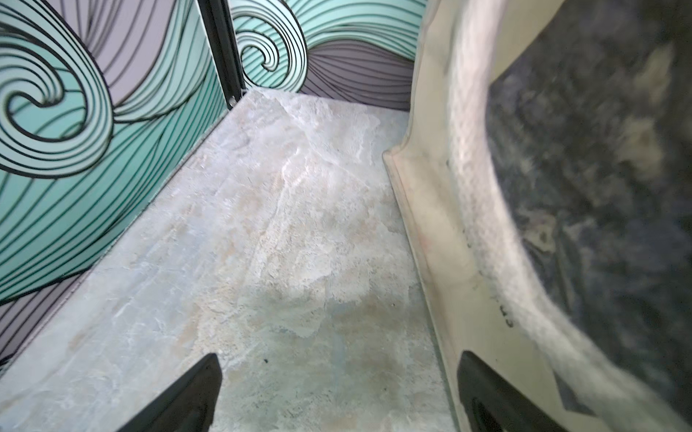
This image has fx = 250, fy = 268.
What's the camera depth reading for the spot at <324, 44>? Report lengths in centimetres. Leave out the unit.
38.4
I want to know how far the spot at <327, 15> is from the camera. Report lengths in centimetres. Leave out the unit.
35.8
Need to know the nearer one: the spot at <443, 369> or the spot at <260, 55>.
spot at <443, 369>
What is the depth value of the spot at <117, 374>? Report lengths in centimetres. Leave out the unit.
15.9
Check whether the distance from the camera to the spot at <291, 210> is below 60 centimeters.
yes
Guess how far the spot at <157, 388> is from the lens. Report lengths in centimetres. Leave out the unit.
15.6
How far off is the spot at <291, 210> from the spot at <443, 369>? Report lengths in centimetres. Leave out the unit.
18.8
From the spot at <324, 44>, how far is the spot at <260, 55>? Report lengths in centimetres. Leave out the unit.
11.1
